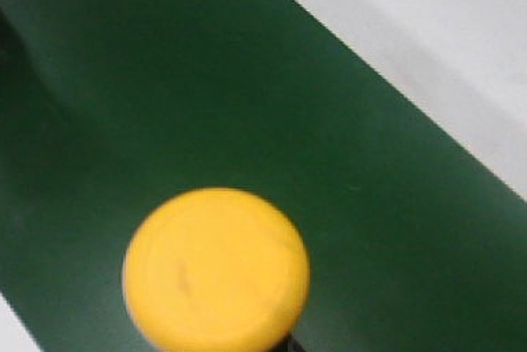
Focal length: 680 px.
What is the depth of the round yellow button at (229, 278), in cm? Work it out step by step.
True size ≈ 3.9 cm
Endpoints: (123, 278), (309, 278)
Size in pixels = 309 - 123 = 186 px
Distance = focal length * true size / size in pixels = 680 * 3.9 / 186 = 14.3 cm
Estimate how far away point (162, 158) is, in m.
0.234
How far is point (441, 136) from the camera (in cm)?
22.9
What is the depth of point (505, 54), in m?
0.326
